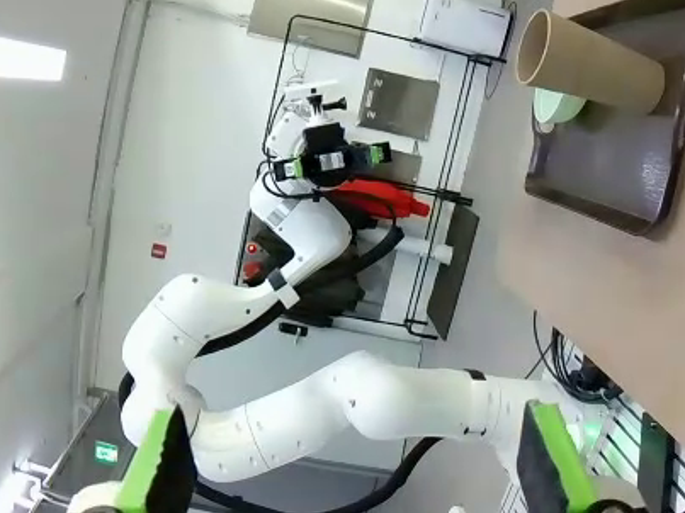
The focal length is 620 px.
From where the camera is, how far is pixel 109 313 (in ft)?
15.131

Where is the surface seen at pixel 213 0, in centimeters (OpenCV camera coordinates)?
(-91.8, -180.8, 405.2)

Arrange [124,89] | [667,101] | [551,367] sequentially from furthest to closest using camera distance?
[124,89] → [551,367] → [667,101]

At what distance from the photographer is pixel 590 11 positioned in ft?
2.597

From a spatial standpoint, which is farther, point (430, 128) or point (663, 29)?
point (430, 128)

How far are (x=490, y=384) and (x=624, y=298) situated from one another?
0.331m

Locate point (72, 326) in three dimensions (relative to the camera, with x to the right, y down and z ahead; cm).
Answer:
(-184.2, 48.5, 392.0)

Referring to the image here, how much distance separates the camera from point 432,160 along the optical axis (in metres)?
4.355

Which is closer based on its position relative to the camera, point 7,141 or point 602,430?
point 602,430

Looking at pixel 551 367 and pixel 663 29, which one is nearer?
pixel 663 29

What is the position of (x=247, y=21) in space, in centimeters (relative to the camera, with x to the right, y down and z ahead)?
(-67.1, -165.2, 408.9)

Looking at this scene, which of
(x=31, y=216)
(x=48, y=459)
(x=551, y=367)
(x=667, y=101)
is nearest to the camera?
(x=667, y=101)

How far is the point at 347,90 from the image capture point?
13.870 feet

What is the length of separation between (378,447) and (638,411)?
3795mm

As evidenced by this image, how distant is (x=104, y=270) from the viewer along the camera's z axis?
177.66 inches

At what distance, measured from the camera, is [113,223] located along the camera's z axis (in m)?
4.426

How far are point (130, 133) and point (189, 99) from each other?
20.14 inches

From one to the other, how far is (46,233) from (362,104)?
229.5 centimetres

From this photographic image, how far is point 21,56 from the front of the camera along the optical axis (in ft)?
8.283

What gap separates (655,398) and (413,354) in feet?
13.044

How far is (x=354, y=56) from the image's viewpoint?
4.167m

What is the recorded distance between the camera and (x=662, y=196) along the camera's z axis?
1.882 ft

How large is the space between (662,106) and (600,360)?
0.987ft
